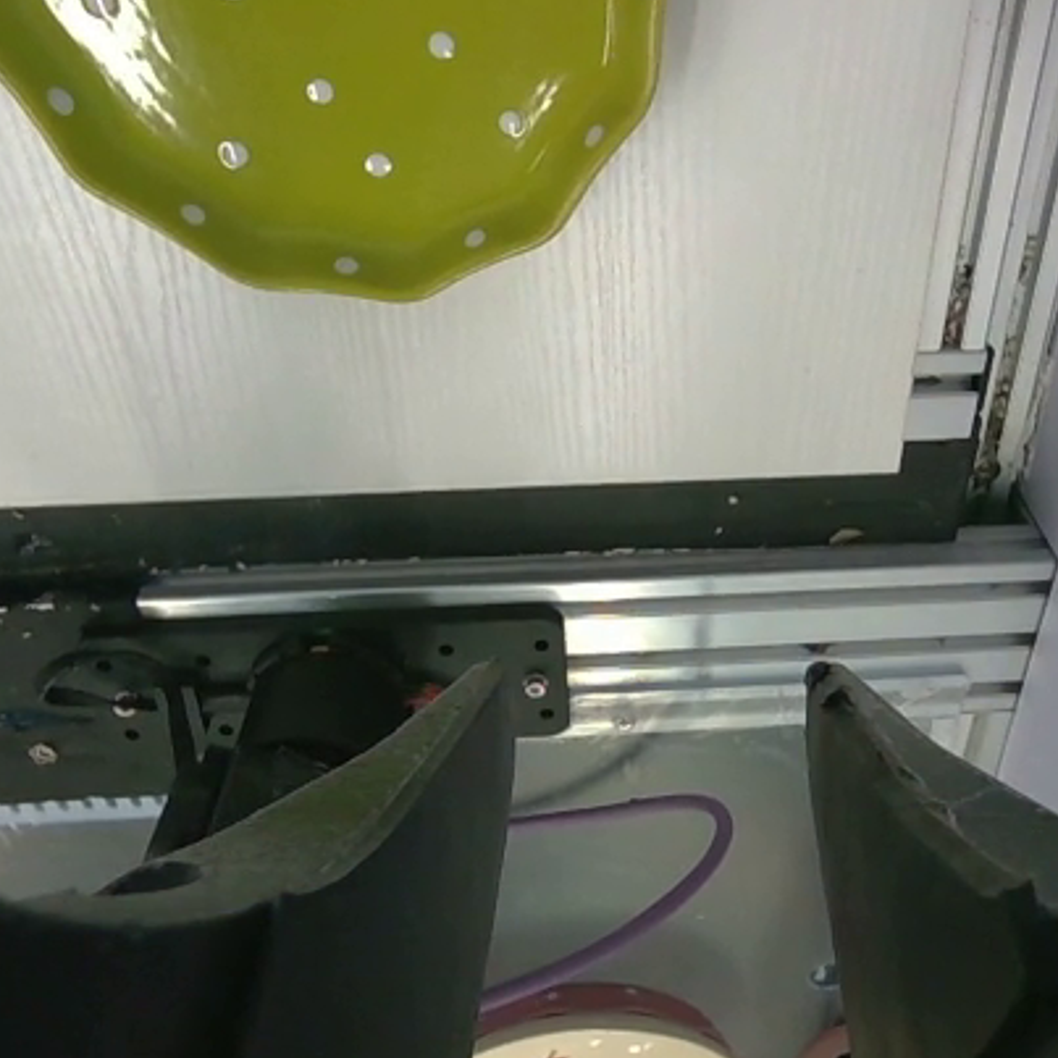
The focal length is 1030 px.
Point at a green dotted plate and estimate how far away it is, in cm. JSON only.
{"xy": [371, 111], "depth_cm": 30.8}
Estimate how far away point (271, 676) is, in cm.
40.5
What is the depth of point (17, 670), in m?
0.425
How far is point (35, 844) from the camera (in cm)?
48.5
